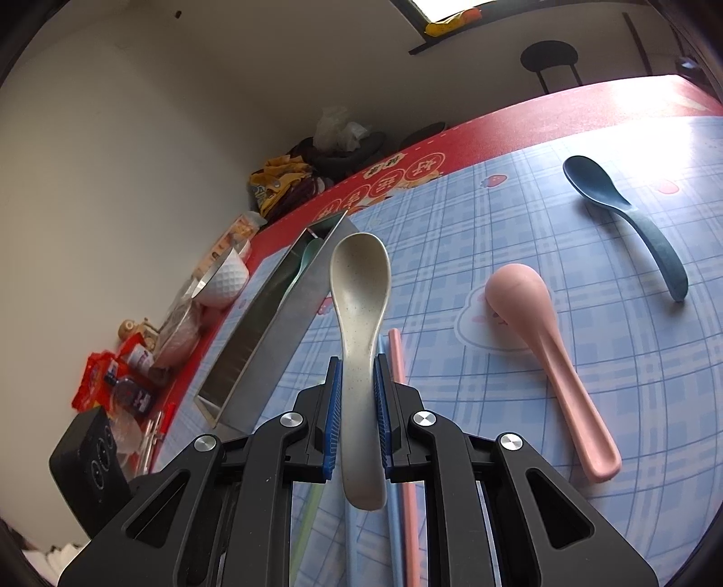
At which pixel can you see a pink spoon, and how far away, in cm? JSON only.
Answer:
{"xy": [542, 343], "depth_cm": 11.6}

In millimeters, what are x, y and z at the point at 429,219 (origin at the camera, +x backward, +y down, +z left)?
(-276, -84, -76)

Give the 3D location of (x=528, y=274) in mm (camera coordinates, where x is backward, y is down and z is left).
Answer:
(-137, -15, -98)

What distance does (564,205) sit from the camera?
0.543ft

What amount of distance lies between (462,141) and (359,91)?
0.926 m

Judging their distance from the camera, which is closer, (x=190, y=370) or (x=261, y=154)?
(x=190, y=370)

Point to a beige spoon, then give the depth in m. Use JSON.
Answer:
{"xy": [359, 289], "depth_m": 0.150}

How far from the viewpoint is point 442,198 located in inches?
11.25

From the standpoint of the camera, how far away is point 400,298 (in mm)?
227

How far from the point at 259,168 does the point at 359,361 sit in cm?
124.1

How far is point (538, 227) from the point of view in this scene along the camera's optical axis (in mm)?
173

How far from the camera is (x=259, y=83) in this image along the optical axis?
3.374 ft

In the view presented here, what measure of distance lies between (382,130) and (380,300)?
48.63 inches

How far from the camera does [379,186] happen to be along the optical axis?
43.7 cm

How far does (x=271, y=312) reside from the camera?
34.8cm

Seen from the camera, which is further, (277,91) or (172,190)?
(277,91)

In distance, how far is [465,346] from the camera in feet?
0.524

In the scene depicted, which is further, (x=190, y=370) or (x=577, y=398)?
(x=190, y=370)

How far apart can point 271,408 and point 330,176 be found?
3.165 ft

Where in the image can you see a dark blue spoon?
(628, 212)
